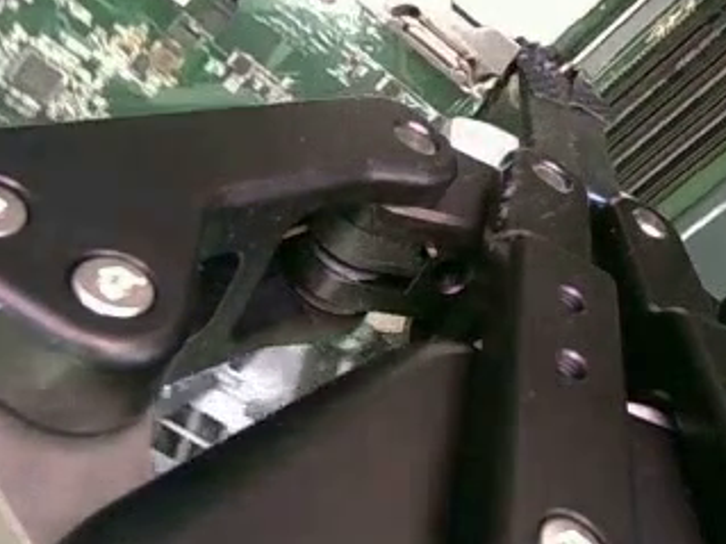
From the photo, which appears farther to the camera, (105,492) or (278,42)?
(278,42)

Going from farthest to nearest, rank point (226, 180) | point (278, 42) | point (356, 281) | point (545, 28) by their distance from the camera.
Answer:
point (278, 42) > point (545, 28) > point (356, 281) > point (226, 180)

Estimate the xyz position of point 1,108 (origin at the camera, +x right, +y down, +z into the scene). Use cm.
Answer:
(-10.1, -4.7, 26.5)

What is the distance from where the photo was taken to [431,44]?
228 mm

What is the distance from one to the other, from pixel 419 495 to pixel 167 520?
2.0 centimetres

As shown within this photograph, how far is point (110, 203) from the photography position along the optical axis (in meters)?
0.080

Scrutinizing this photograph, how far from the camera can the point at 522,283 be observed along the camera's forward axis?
90 millimetres

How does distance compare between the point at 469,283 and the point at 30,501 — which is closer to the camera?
the point at 30,501

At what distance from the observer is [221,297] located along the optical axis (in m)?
0.098

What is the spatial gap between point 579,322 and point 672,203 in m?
0.181

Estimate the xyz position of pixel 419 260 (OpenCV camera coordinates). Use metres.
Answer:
(0.007, -0.002, 0.113)

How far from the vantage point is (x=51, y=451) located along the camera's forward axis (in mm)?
72

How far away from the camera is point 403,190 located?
0.361 ft

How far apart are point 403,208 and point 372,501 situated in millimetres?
49

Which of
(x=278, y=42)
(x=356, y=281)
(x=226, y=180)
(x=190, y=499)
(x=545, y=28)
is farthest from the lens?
(x=278, y=42)

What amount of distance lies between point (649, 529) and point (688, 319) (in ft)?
0.092

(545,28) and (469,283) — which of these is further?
(545,28)

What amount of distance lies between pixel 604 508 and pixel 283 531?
24mm

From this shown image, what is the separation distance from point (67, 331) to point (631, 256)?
0.238ft

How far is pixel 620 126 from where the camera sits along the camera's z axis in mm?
241

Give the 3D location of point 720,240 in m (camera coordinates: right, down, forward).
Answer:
(0.099, -0.008, 0.241)

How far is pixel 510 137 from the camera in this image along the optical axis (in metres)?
0.135

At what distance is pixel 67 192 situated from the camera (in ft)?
0.259
